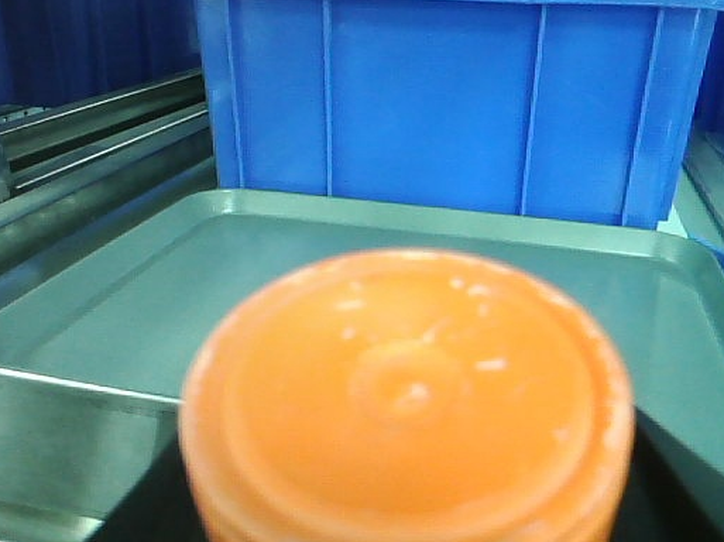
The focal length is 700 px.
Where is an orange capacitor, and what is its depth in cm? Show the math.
Position in the image: (408, 429)
Edge pixels: (181, 434), (634, 434)
Apparent size = 634 - 181 = 453 px
Actual size ~ 5.2 cm
Distance from the camera = focal length * actual size / apparent size = 700 * 5.2 / 453 = 8.0 cm
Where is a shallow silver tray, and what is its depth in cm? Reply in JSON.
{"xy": [117, 309], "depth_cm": 37.1}
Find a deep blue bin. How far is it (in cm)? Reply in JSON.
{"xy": [443, 86], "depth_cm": 45.1}
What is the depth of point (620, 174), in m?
0.452
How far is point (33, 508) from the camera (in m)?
0.295
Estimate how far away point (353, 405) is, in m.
0.079
